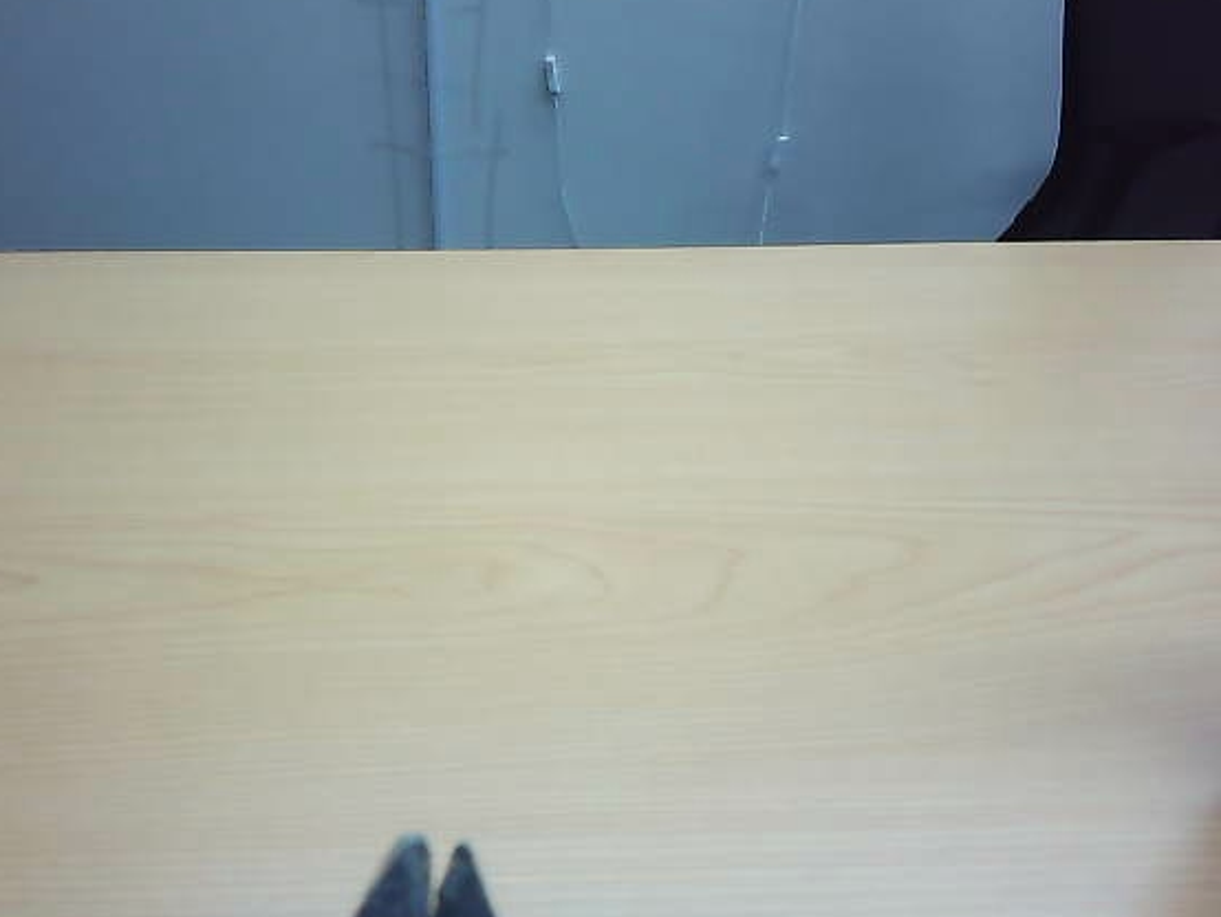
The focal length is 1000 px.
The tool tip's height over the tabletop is 15.1 cm.
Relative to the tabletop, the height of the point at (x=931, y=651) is 0.0 cm.
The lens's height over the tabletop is 23.3 cm.
